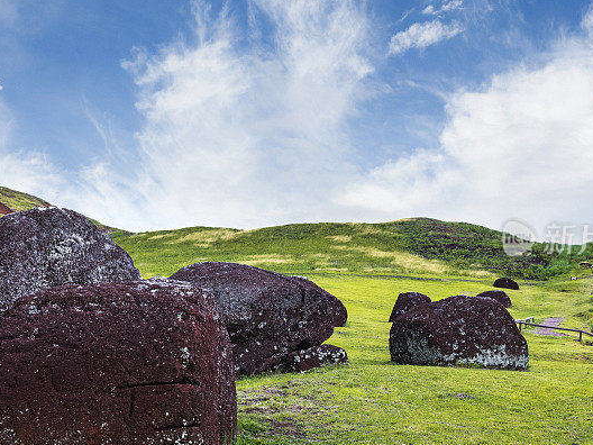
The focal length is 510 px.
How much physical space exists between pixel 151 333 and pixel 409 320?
13421 mm

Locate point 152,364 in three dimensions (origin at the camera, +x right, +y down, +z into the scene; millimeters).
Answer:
(-2357, 2333, 8305)

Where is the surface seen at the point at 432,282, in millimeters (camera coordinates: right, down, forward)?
(17924, 7985, 66701)

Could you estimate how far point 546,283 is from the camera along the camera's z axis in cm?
7681

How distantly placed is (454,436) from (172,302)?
6139 mm

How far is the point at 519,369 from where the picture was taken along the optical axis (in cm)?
1871

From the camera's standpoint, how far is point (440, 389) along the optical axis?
14.3 m

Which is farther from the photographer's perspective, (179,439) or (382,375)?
(382,375)

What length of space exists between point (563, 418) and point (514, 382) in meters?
4.00

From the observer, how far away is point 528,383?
50.5 feet

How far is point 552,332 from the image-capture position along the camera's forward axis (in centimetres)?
3402

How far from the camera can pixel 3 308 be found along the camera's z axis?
11.3 metres

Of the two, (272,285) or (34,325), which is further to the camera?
(272,285)

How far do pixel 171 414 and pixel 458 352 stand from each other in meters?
13.4

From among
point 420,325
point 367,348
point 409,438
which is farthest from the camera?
point 367,348

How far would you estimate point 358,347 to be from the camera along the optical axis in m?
24.3

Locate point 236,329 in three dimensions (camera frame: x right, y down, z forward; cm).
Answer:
(-202, 363, 1708)

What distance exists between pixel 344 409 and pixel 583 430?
16.9ft

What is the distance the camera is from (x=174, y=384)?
8305mm

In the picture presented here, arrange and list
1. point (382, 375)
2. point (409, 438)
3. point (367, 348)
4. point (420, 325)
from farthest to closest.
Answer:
point (367, 348) → point (420, 325) → point (382, 375) → point (409, 438)

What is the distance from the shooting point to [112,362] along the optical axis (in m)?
8.27

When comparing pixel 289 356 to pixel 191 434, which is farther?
pixel 289 356

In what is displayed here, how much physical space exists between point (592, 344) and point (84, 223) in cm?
2948
